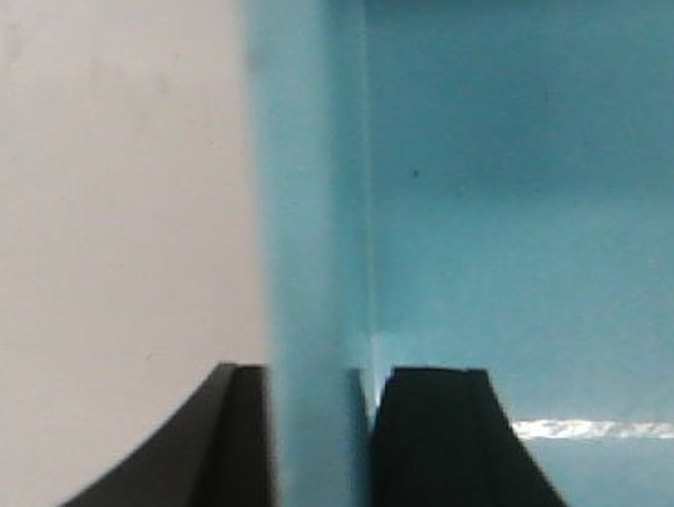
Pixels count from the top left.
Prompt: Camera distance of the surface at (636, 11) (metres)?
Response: 0.168 metres

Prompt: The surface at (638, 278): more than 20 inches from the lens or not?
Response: No

